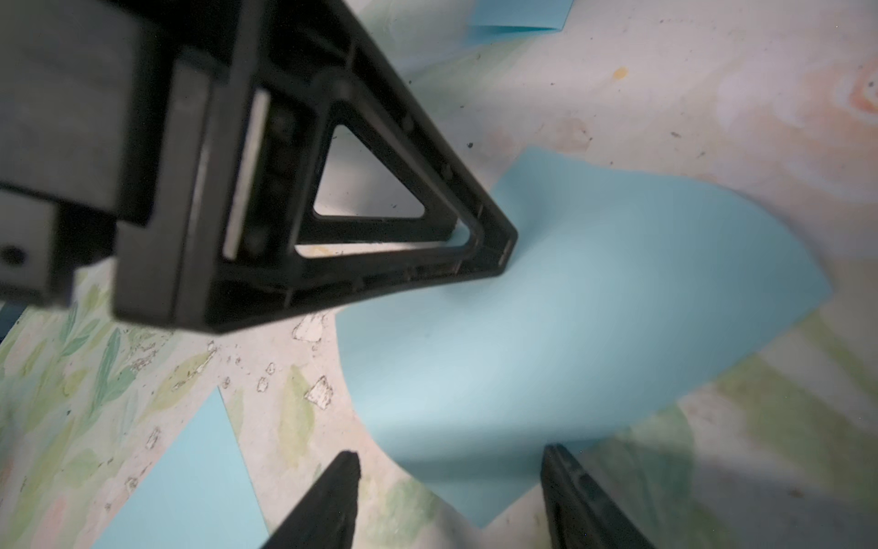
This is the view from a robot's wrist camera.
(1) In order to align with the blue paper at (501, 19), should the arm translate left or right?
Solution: right
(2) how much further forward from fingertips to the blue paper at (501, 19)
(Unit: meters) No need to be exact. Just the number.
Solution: 0.16
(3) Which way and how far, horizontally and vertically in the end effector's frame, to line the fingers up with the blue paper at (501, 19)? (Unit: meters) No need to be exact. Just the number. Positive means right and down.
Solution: 0.03, -0.14
